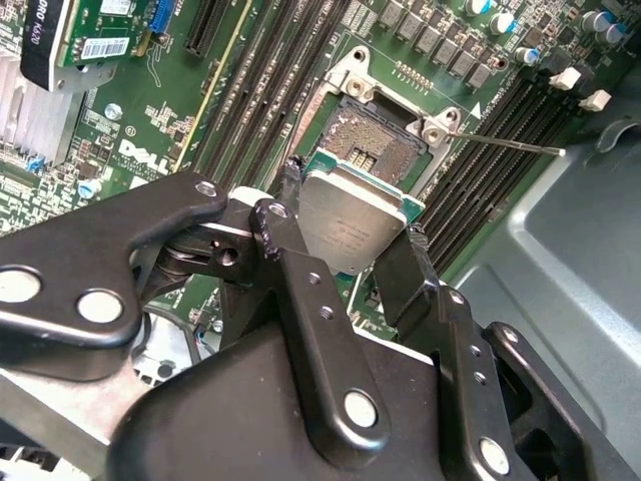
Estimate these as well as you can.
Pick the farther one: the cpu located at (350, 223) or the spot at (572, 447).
the cpu located at (350, 223)
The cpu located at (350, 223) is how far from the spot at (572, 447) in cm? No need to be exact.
9 cm
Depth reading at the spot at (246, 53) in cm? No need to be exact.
18 cm
